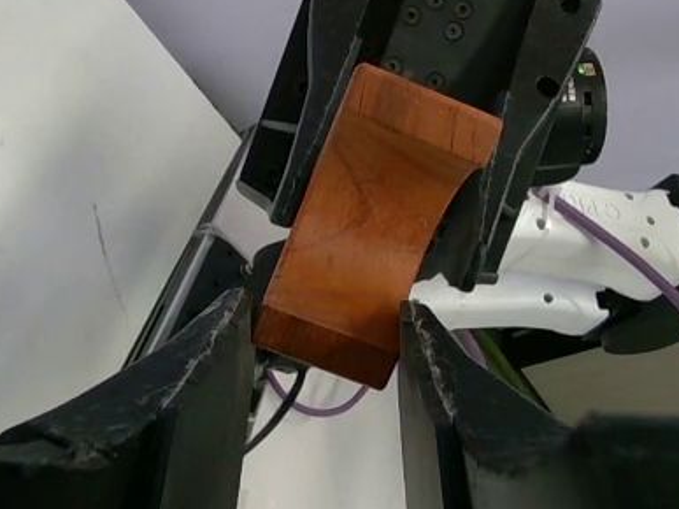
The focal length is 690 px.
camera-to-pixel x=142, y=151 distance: 60 cm
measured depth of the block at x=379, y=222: 15 cm
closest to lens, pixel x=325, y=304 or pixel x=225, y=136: pixel x=325, y=304
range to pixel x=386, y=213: 14 cm
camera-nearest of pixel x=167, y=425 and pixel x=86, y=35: pixel x=167, y=425
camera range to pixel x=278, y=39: 69 cm
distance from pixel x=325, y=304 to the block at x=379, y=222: 2 cm
